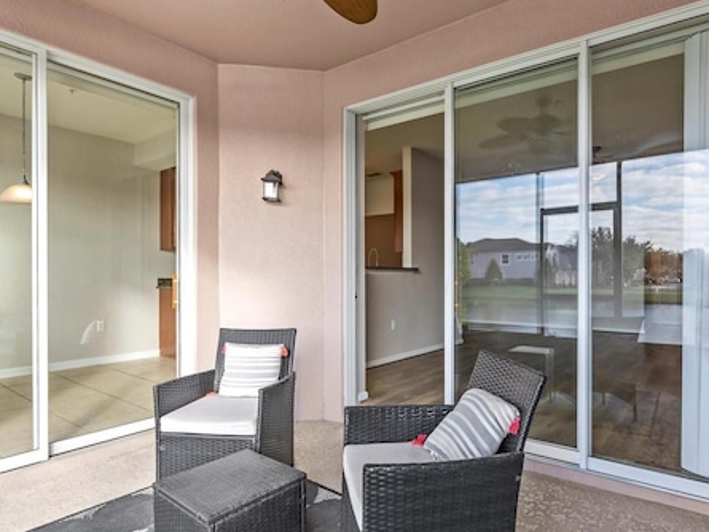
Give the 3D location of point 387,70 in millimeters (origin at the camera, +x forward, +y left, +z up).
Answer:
(3582, -283, 1526)

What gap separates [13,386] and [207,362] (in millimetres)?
1211

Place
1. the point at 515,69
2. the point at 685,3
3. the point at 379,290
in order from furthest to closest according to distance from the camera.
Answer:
the point at 379,290, the point at 515,69, the point at 685,3

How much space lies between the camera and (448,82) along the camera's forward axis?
127 inches

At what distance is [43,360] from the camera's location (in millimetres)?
3105

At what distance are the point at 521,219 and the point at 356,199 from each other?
5.06 ft

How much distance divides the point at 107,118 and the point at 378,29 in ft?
6.90

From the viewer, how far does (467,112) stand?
3.18 m

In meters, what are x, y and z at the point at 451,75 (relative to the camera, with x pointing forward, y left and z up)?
(3.17, -0.70, 1.34)

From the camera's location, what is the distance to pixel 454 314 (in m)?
3.21

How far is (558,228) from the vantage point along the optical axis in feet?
8.82

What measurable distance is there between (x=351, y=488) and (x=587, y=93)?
247 centimetres

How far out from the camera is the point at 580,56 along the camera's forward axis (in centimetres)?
258

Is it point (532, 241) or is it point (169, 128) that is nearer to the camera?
point (532, 241)

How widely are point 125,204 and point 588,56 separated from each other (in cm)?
346

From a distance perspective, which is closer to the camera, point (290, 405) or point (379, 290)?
point (290, 405)

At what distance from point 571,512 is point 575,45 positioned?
8.57ft

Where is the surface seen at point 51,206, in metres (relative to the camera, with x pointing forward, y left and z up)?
(3.28, 2.02, 0.39)

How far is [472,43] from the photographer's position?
10.0 feet

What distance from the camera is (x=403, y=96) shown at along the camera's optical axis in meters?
3.56

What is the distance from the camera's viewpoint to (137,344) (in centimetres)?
379

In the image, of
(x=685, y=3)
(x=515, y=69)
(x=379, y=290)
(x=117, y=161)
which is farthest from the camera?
(x=379, y=290)
